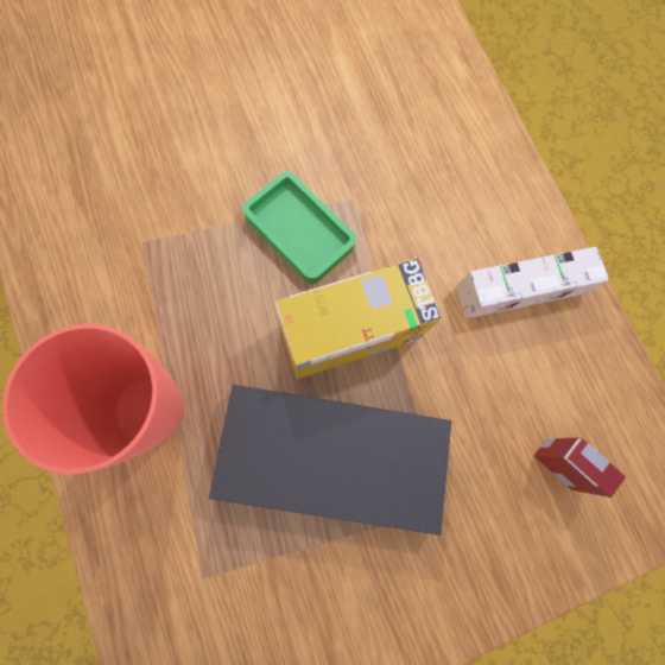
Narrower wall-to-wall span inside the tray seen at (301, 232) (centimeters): 5.6 cm
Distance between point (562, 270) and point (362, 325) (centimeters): 22.0 cm
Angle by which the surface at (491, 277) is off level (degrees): 0 deg
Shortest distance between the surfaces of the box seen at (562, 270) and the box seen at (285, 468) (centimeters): 11.1 cm
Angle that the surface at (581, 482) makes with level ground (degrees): 90 deg
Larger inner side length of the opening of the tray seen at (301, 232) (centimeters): 9.7 cm
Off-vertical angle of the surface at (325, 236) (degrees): 90 deg
